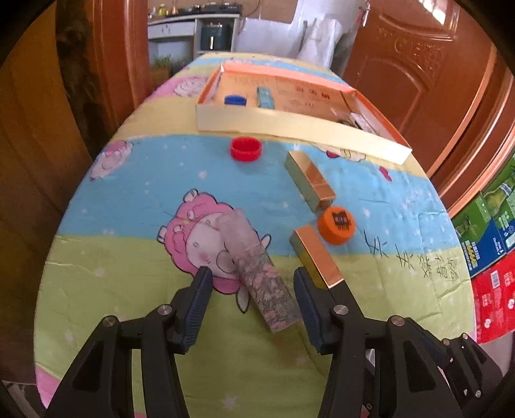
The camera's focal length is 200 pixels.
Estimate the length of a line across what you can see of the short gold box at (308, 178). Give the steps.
Actual span ≈ 2.3 cm
Edges: (297, 186), (320, 172)
Apparent span = √((320 - 297)² + (186 - 172)²) = 27 px
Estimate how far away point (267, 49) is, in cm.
147.2
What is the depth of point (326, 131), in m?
0.203
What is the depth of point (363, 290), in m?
0.127
